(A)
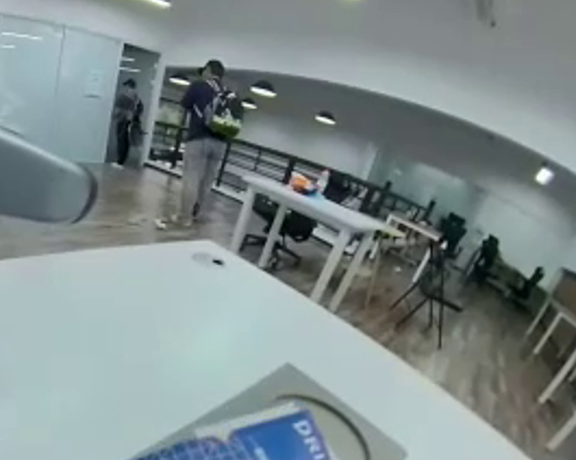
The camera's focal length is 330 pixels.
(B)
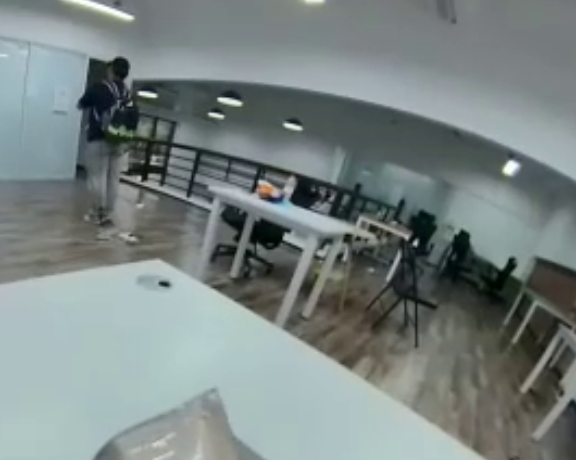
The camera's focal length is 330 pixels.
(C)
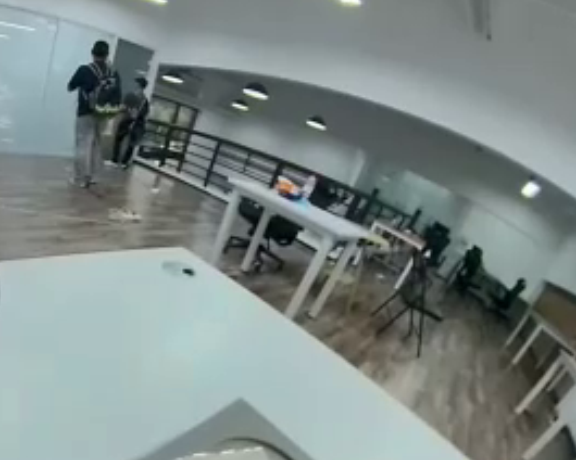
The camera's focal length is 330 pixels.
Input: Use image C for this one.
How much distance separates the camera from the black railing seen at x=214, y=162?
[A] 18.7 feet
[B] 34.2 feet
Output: A
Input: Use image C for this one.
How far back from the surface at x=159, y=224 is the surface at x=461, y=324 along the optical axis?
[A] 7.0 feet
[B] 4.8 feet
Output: B
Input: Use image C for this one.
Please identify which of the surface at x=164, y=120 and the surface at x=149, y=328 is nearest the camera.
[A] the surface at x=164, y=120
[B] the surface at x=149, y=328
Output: B
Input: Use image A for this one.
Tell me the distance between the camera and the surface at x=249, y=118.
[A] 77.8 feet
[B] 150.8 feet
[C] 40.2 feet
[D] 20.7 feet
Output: D
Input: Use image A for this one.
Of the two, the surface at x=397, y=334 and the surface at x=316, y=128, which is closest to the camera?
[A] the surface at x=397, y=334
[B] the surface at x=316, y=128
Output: A
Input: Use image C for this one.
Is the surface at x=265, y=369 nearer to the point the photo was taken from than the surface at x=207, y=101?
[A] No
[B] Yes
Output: B
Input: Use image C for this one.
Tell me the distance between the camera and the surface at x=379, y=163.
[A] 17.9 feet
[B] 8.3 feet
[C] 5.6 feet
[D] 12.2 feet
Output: A
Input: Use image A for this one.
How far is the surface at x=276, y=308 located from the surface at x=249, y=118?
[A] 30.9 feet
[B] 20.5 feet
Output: B
